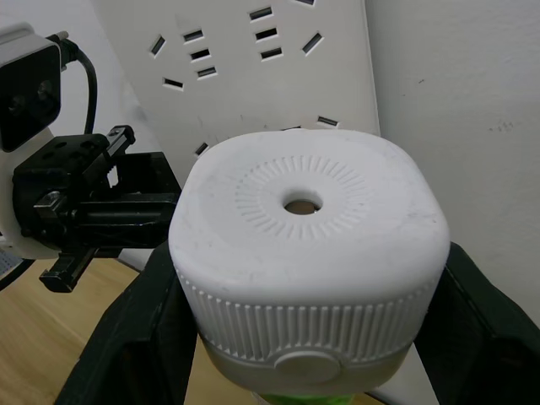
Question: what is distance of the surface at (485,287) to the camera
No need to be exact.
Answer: 7 centimeters

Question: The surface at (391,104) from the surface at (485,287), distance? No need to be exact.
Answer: 10 centimeters

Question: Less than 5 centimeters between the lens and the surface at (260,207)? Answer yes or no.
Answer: no

